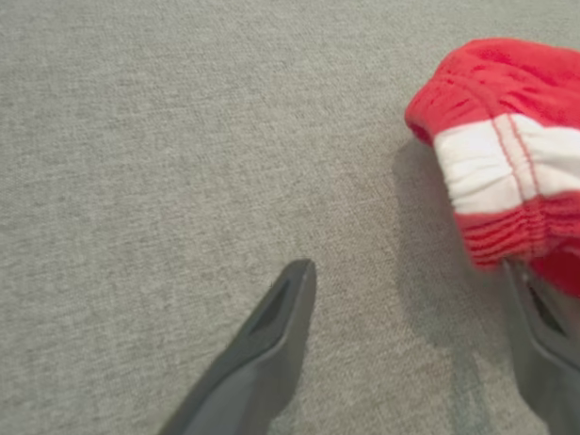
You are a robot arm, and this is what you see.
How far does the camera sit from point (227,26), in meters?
From the lens, point (227,26) is about 0.220 m away.

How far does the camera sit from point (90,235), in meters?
From the lens, point (90,235) is about 0.139 m away.

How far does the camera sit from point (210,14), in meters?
From the lens, point (210,14) is about 0.226 m away.

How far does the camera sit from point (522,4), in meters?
From the lens, point (522,4) is about 0.281 m away.

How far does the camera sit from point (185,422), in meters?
From the lens, point (185,422) is about 0.069 m away.

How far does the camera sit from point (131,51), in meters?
From the lens, point (131,51) is about 0.200 m away.

